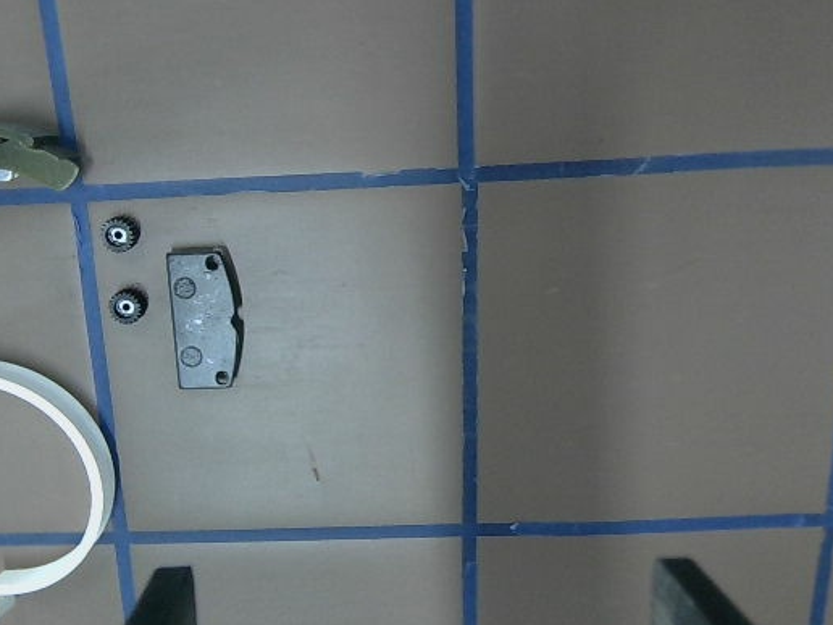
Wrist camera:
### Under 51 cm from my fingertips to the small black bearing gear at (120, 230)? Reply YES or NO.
YES

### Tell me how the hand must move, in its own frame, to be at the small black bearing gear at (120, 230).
left by 16.1 cm; up by 7.2 cm; forward by 30.7 cm

